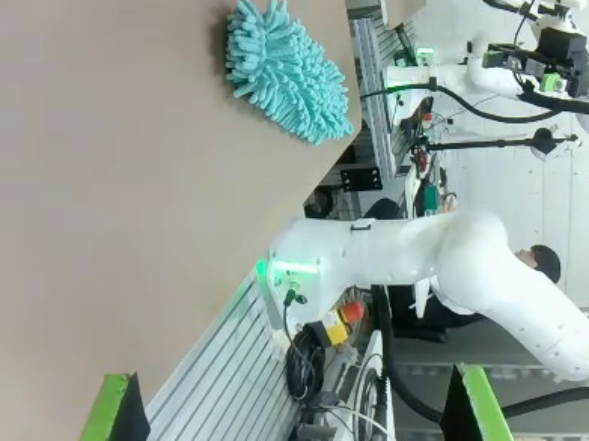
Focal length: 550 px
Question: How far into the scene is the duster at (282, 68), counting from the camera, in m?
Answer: Around 0.549 meters.

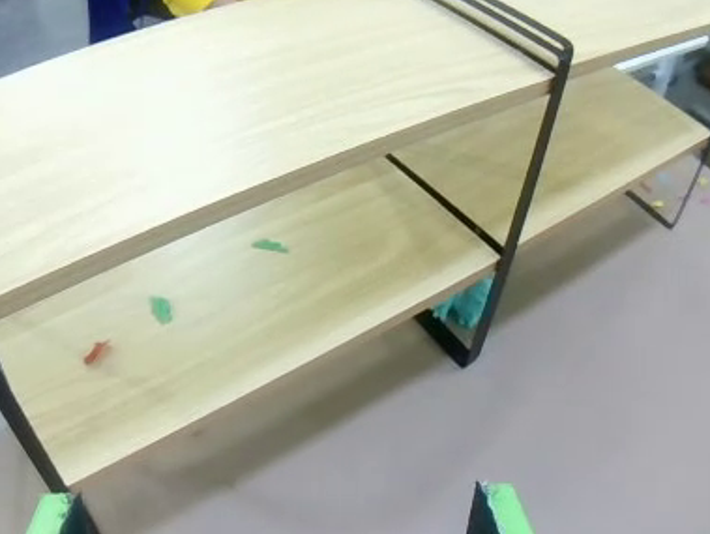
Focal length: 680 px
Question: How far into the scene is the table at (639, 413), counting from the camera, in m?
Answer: Around 0.671 meters.

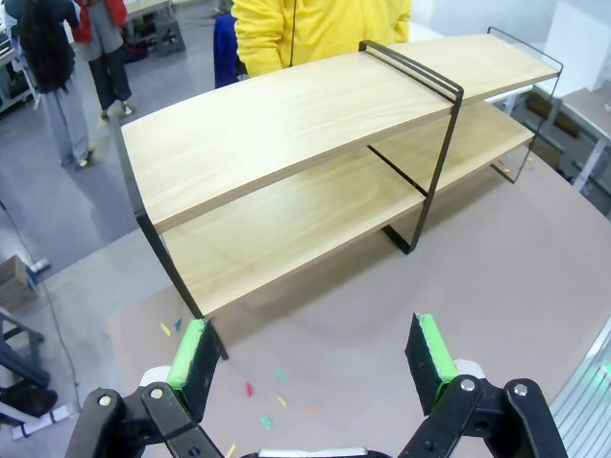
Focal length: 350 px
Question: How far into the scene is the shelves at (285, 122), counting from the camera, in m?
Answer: Around 0.383 meters.

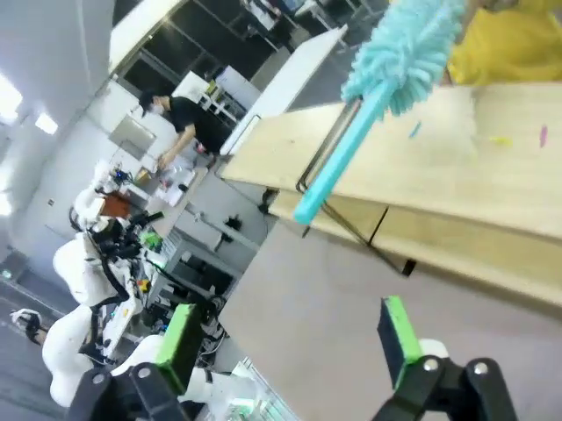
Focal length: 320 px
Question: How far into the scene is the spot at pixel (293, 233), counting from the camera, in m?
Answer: Around 1.048 meters.

